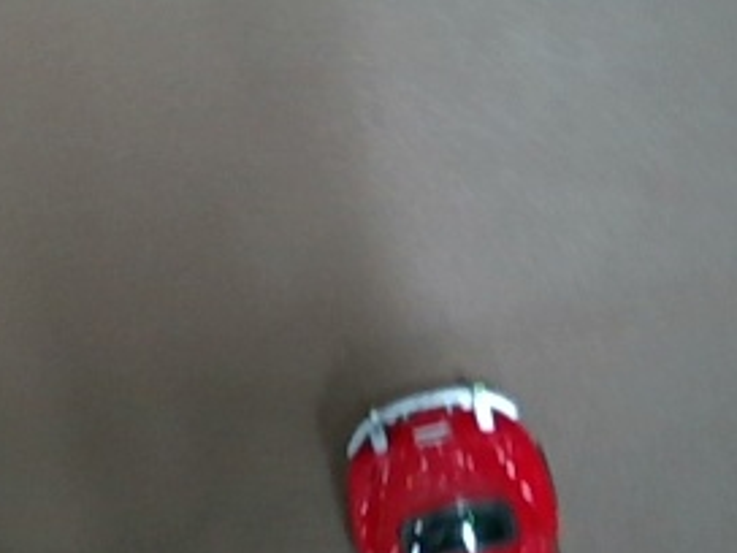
- What's the camera depth reading for the point at (418, 386), in millimetres?
- 250 mm
- So is the point at (459, 237) further from the camera than 150 mm, would you say?
- yes
- I want to know how far the point at (23, 71) is from the camera. [millimetres]
- 239 mm
- Next, the distance between the point at (459, 237) and the point at (117, 337). [millimetres]
- 84 mm
- What is the distance between the camera and the point at (391, 540), in millimetres?
- 224 mm
- How far does the camera sit from the point at (209, 145), in millimetres?
- 242 mm
